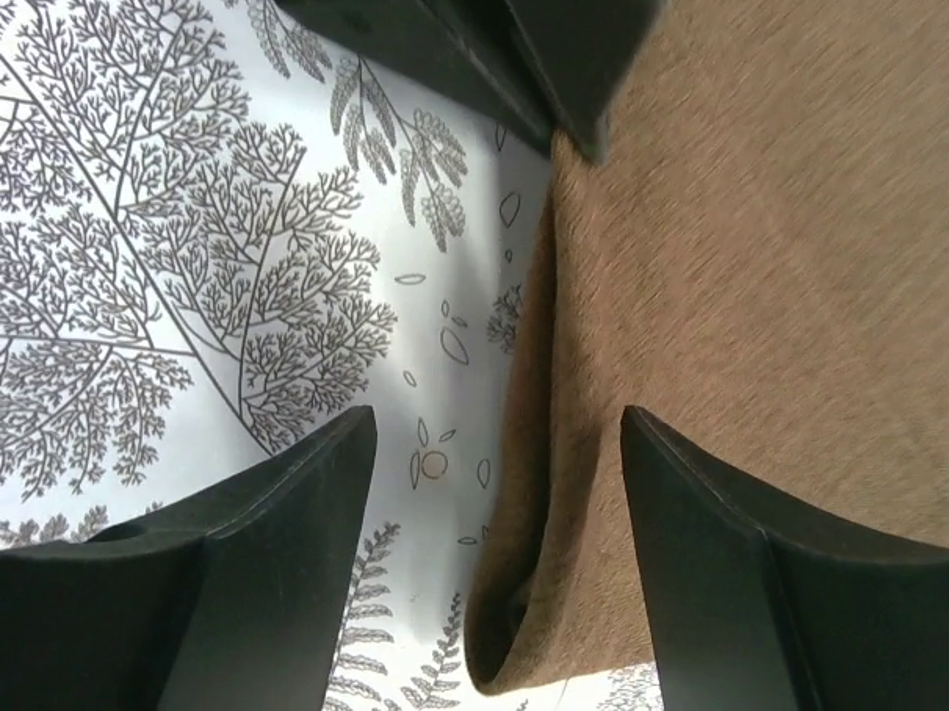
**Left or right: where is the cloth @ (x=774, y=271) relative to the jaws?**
Right

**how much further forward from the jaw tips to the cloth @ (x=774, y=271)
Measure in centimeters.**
5.0 cm

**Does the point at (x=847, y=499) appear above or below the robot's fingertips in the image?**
Below

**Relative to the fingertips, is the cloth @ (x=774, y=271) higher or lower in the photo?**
Higher

